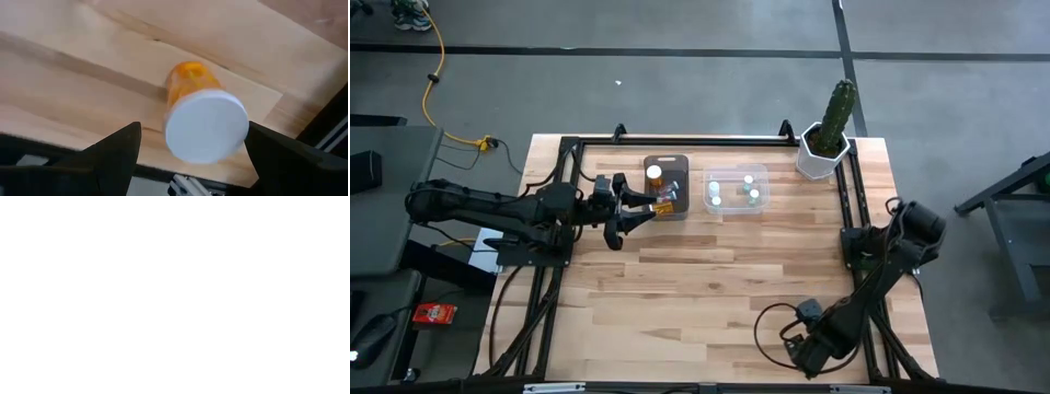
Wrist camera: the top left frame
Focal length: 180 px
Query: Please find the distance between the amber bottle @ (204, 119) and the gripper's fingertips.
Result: It's 24 millimeters.
